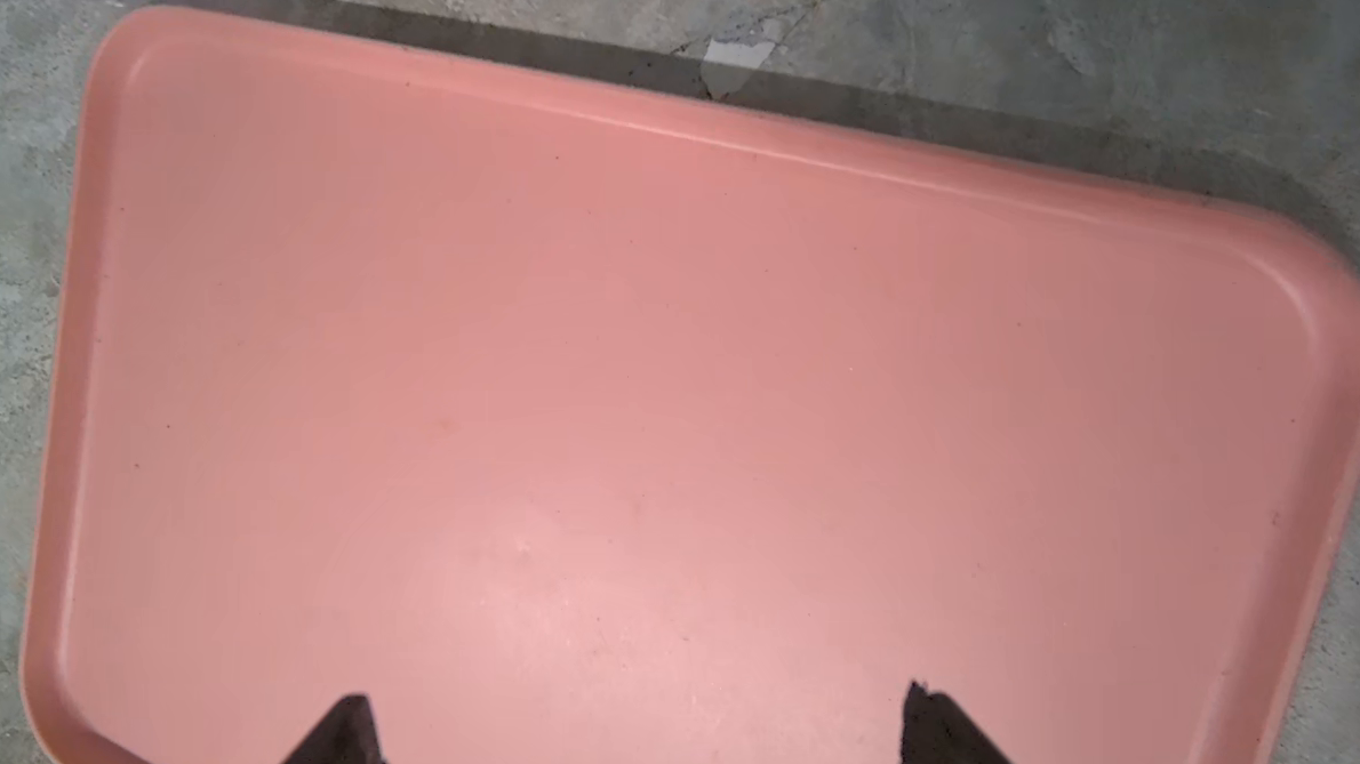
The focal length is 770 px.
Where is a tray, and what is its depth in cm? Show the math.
Location: (601, 419)
Endpoints: (48, 449), (1291, 677)
Span in pixels = sqrt((1291 - 48)^2 + (677 - 449)^2) = 1264 px
Actual span ≈ 38.9 cm
Distance = focal length * actual span / span in pixels = 770 * 38.9 / 1264 = 23.7 cm
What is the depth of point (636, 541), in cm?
23.0
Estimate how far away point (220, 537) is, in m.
0.276
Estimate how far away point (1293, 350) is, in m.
0.178
